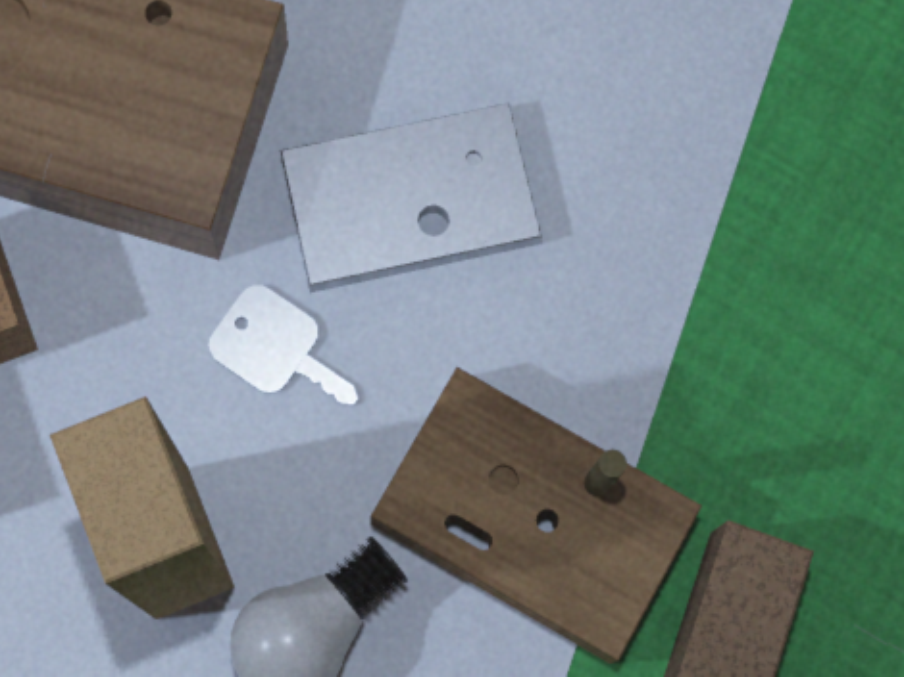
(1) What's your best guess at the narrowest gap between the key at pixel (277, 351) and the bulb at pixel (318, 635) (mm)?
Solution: 41
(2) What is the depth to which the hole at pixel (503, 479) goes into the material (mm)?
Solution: 4
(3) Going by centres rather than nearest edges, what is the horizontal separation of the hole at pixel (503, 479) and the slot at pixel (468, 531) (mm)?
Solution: 17
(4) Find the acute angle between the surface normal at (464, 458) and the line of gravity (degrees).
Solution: 0
